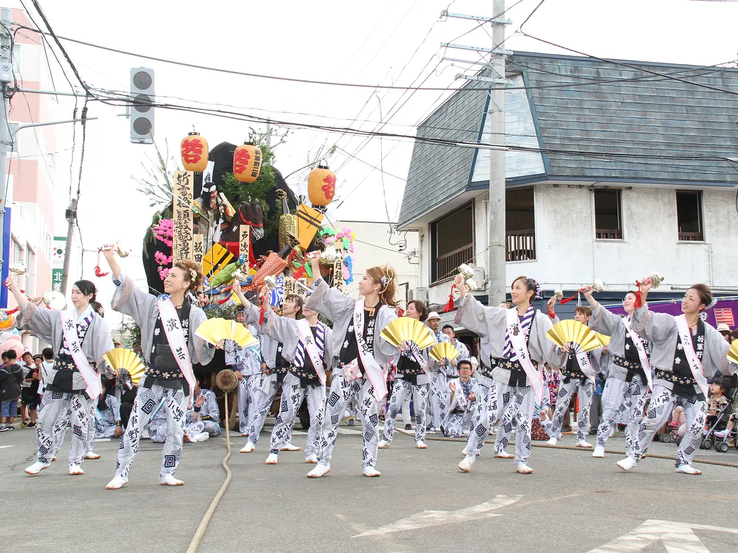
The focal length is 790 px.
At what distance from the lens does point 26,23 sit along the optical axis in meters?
29.9

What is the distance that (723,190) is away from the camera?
20.3 m

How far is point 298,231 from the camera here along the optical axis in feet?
58.1

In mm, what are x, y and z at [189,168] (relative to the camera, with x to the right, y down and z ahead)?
(-3795, -2278, 16680)

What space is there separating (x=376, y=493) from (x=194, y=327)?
86.1 inches

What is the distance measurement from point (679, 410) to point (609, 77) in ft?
41.2

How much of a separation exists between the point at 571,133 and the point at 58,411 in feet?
50.5

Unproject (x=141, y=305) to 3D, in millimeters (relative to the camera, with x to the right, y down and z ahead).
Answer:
(-1982, 249, 6880)

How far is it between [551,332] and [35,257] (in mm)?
32996

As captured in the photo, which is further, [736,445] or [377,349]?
[736,445]

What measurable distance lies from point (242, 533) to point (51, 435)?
3857 mm

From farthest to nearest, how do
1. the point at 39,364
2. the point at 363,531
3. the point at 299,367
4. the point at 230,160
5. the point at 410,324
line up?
1. the point at 230,160
2. the point at 39,364
3. the point at 299,367
4. the point at 410,324
5. the point at 363,531

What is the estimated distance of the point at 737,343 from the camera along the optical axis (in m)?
7.35

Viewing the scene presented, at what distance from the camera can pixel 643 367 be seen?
363 inches

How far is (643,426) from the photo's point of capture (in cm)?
765

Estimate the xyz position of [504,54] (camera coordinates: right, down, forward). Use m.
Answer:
(2.57, -4.21, 14.91)

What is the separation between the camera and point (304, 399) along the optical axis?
956cm

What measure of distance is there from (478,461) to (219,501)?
361 cm

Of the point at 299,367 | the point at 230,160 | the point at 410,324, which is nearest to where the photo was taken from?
the point at 410,324

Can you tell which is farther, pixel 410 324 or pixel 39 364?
pixel 39 364

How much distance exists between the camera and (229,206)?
17532mm

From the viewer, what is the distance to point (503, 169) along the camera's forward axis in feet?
47.4

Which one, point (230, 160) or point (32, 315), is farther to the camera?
point (230, 160)
